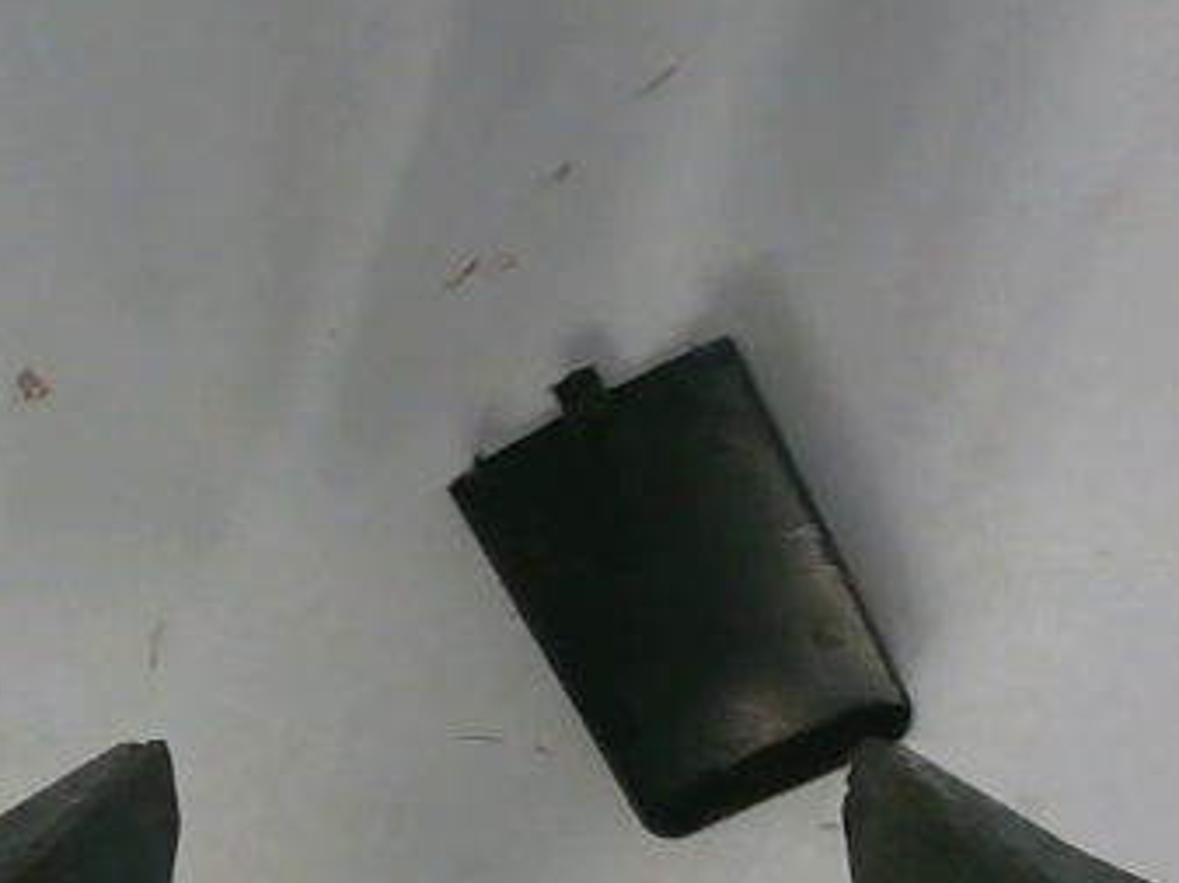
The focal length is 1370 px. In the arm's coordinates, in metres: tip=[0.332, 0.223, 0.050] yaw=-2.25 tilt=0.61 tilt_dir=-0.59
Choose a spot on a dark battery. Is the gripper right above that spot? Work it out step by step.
Dark battery: at (654, 535)
Going straight down, the gripper lands at: (524, 673)
Error right in the picture ≈ 0.016 m
Error up in the picture ≈ 0.020 m
Picture right, in the arm's axes = (cos(yaw), sin(yaw)) = (cos(-2.25), sin(-2.25)) = (-0.628, -0.778)
Picture up, in the arm's axes = (-sin(yaw), cos(yaw)) = (0.778, -0.628)
Move = error right × picture right + error up × picture up = 0.016 × (-0.628, -0.778) + 0.020 × (0.778, -0.628) = (0.006, -0.025) m
New position = tip + move = (0.332, 0.223) + (0.006, -0.025) = (0.338, 0.198) m
Distance to move = √(0.006² + (-0.025)²) = 0.026 m
Lined up (within 0.02 m)? 0.026 ≥ 0.02, so no
